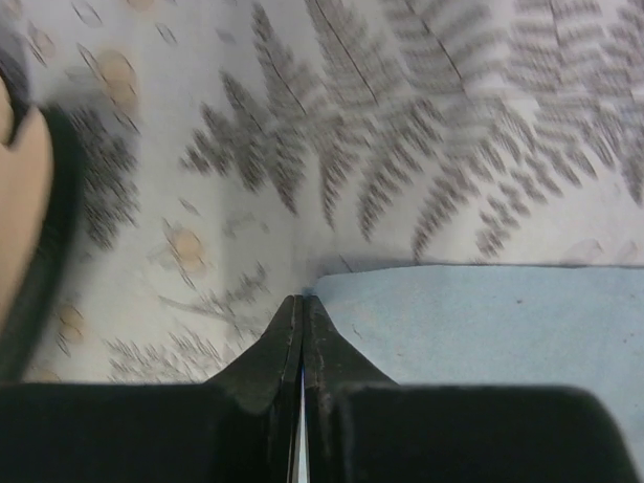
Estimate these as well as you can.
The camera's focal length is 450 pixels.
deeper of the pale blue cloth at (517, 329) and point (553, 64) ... pale blue cloth at (517, 329)
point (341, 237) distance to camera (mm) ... 150
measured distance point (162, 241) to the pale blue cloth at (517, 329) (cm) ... 12.5
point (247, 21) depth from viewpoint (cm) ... 13.1
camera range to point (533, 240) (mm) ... 144
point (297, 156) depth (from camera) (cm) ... 14.3
